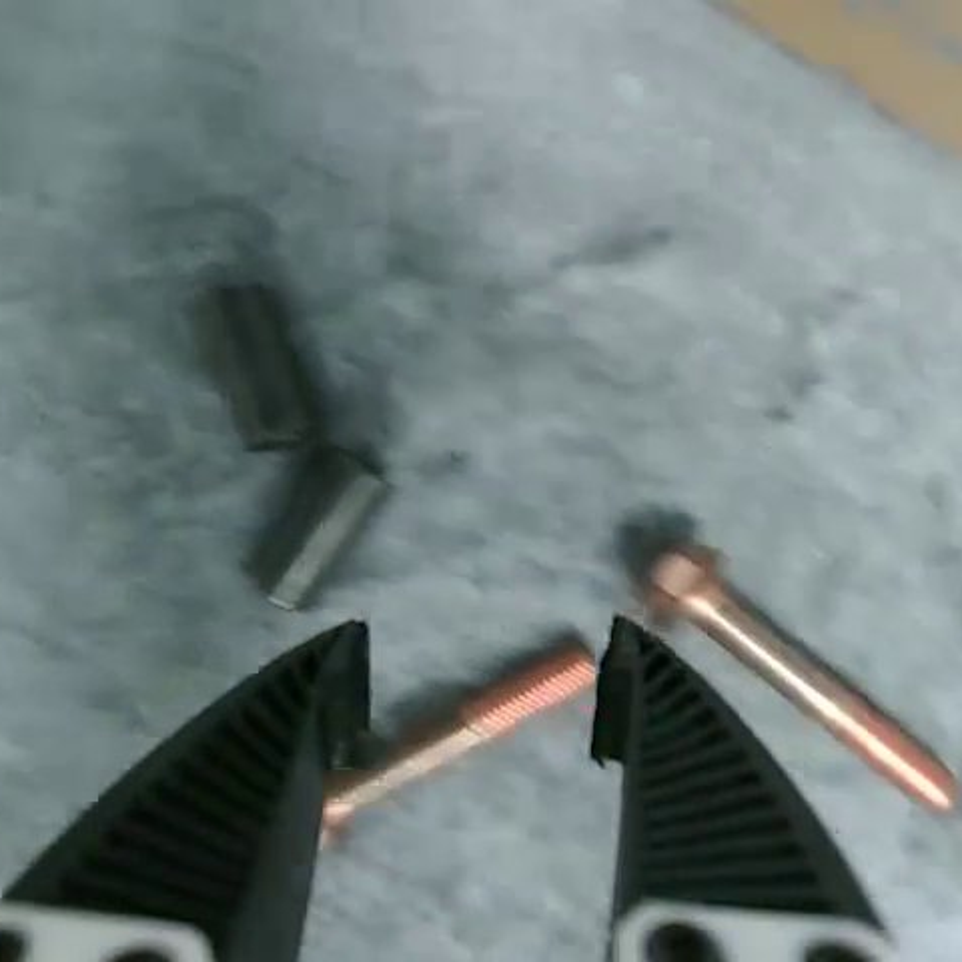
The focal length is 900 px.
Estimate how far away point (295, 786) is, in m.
0.099
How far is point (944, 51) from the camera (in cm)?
16.6
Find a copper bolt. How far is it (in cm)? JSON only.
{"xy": [688, 590], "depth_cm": 17.9}
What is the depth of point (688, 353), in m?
0.194
